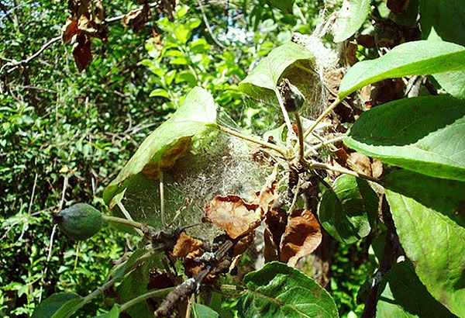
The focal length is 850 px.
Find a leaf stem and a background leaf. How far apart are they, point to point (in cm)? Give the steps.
Leaf stem: pixel (251, 139), depth ~ 36.0 cm
Background leaf: pixel (168, 139), depth ~ 34.7 cm
Offset across the image ~ 3.4 cm
Depth offset = 36.0 - 34.7 = 1.3 cm
Total distance = sqrt(offset across the image**2 + depth offset**2) = sqrt(3.4**2 + 1.3**2) = 3.6 cm
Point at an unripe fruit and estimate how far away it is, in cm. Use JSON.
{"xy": [79, 221], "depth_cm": 32.7}
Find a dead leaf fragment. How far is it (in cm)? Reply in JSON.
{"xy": [300, 236], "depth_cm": 35.7}
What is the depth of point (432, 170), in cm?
30.9
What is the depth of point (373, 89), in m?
0.44
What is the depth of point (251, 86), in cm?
39.6
